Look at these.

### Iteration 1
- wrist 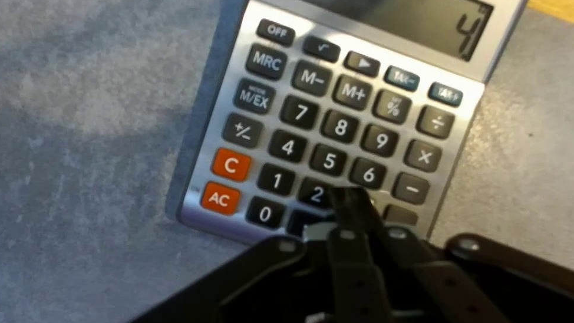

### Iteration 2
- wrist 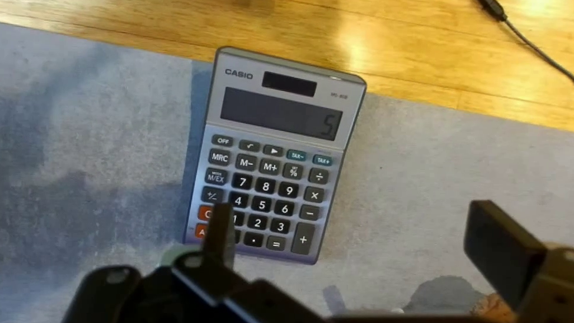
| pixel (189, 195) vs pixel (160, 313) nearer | pixel (160, 313) |
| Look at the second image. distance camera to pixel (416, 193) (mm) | 345 |
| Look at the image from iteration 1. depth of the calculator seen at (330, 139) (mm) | 176 |
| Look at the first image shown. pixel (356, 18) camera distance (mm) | 173 |
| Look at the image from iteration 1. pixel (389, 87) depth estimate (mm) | 177 |
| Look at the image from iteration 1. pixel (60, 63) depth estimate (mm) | 175 |
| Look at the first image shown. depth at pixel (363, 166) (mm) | 176 |
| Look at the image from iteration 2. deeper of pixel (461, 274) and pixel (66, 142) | pixel (461, 274) |
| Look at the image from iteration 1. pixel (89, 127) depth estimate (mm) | 177 |
